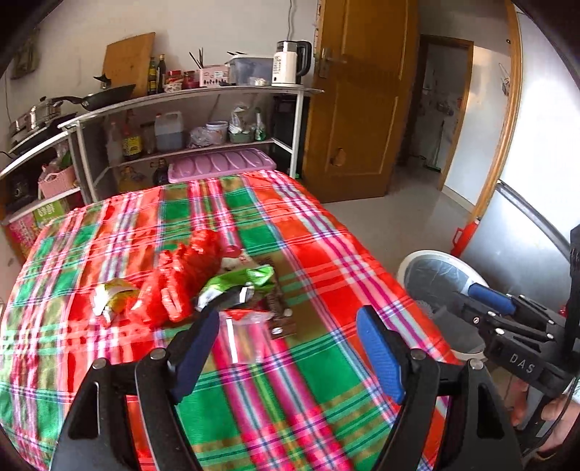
i need the depth for the red crumpled bag at pixel [189, 281]
(A) 34 centimeters
(B) 18 centimeters
Answer: B
Please tell me the depth of the plaid tablecloth at pixel [319, 261] as seen from the camera.
(A) 89 centimeters
(B) 26 centimeters
(C) 59 centimeters
(D) 40 centimeters
Answer: B
How far from the camera would you say the green packet at pixel [234, 278] is?
(A) 9 centimeters
(B) 18 centimeters
Answer: B
Find the depth of the point at [407, 158].
(A) 249 centimeters
(B) 427 centimeters
Answer: A
